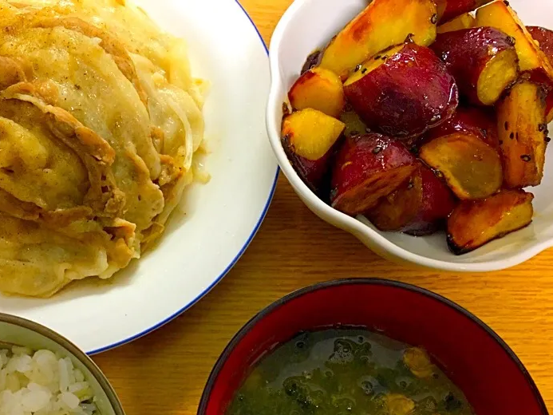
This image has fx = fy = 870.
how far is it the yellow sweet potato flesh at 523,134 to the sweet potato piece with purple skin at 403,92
Straight line: 47 mm.
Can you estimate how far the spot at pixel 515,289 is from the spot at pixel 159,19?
Roughly 189 mm in a straight line.
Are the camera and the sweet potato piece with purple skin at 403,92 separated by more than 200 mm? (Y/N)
Y
